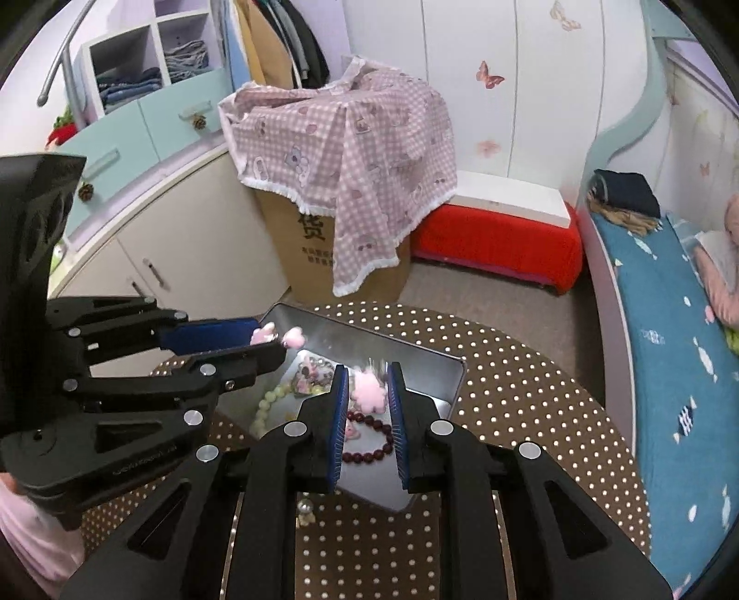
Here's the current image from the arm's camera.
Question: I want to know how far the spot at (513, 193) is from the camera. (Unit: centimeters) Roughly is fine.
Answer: Close to 105 cm.

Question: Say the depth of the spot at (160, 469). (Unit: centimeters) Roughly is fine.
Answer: About 6 cm from the camera.

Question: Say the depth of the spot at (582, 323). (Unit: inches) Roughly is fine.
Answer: The spot at (582, 323) sits about 40 in away.

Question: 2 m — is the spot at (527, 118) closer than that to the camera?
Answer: yes

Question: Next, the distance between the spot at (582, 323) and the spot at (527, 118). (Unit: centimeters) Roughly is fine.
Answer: Straight line: 96 cm.

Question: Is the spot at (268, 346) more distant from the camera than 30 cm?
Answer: no

